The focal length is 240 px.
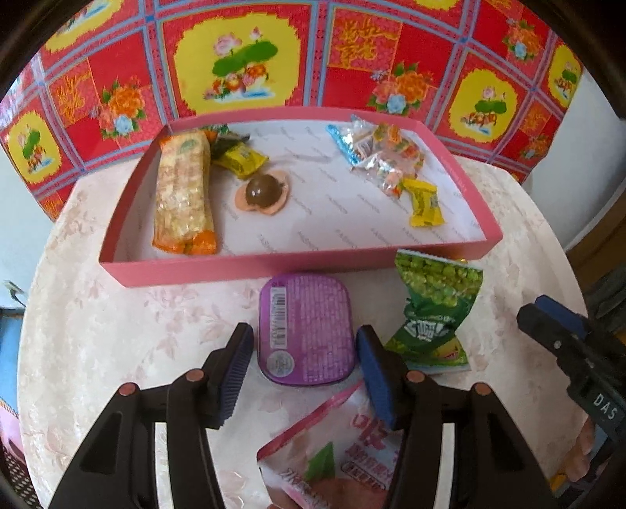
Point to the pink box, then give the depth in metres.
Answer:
[250,266], 0.124 metres

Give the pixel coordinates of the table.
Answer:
(117, 333)

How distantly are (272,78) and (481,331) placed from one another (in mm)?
274

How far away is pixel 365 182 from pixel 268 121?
0.384ft

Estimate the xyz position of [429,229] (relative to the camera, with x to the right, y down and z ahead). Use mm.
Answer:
(101, -30, 171)

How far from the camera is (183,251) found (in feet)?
0.470

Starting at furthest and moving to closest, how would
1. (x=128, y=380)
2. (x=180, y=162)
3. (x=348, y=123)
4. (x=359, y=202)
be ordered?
1. (x=348, y=123)
2. (x=359, y=202)
3. (x=180, y=162)
4. (x=128, y=380)

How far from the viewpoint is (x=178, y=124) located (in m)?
0.187

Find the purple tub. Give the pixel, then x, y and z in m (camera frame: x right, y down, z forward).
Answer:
(306, 329), at (0.002, 0.030, 0.112)

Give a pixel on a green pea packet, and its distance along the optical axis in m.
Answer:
[436, 309], 0.103 m

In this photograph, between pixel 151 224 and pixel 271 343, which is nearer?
pixel 271 343

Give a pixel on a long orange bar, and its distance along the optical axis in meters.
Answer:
(183, 196), 0.140 meters

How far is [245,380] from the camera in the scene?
4.44 inches

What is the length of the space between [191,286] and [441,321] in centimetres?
14.2

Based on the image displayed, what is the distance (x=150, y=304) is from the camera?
0.128 m

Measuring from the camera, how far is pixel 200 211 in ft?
0.462

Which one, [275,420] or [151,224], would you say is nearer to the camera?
[275,420]

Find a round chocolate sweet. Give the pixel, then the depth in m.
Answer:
(263, 191), 0.159 m

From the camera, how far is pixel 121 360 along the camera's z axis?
0.354 feet

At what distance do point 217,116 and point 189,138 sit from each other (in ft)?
0.233

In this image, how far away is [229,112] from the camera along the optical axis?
0.192 m

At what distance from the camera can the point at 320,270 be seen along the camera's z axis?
13.9 cm

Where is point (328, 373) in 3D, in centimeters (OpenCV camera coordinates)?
(1.2, 4.9, 10.2)
